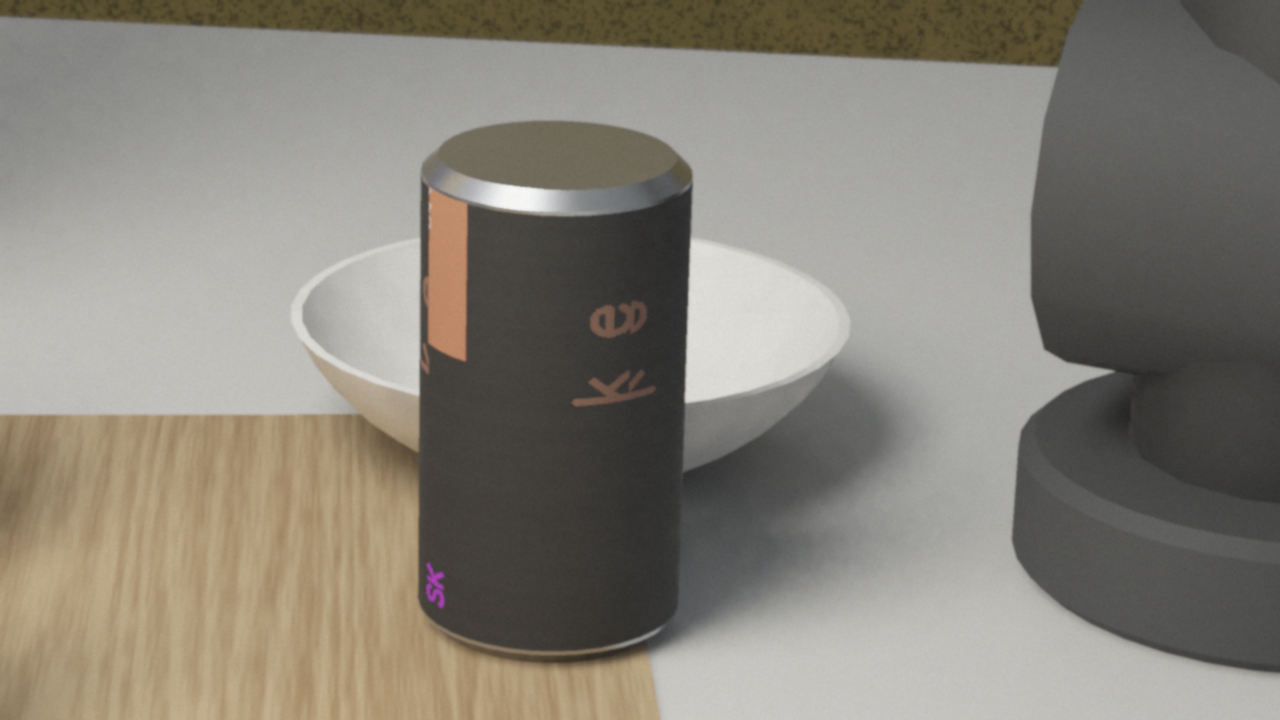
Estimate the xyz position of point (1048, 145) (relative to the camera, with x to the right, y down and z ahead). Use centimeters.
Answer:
(10.1, -5.3, 86.5)

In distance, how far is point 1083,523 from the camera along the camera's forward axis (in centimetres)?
88.1

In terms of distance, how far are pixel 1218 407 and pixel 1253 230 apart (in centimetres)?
5.4

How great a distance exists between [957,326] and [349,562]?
0.27 metres

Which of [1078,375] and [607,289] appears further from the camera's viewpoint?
[1078,375]

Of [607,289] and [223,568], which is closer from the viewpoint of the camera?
[607,289]

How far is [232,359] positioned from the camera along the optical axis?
3.465ft

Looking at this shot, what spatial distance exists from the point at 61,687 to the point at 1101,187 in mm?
281

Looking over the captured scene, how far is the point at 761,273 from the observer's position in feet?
3.39

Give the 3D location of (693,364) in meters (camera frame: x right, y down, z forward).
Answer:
(0.016, 0.001, 1.031)

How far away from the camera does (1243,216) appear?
2.778ft

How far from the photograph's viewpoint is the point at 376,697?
2.750 ft

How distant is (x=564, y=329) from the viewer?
2.705ft

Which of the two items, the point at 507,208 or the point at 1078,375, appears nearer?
the point at 507,208

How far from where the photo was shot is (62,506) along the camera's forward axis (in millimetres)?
943

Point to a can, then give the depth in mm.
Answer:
(552, 387), 829 mm

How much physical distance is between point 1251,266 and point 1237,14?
0.204 feet

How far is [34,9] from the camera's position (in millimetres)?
3570
